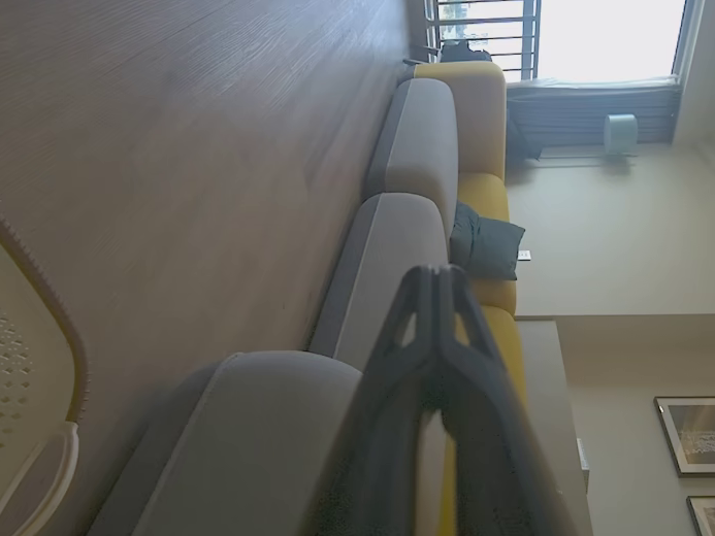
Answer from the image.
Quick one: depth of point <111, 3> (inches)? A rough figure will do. Estimated at 28 in.
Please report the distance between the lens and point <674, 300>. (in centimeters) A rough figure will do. Its depth is about 243 cm.
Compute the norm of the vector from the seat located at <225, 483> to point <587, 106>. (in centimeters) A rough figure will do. It comes to 371 cm.
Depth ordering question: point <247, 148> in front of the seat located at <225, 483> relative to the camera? No
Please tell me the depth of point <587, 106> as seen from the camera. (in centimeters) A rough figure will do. That's 350 cm.
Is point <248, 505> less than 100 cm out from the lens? Yes
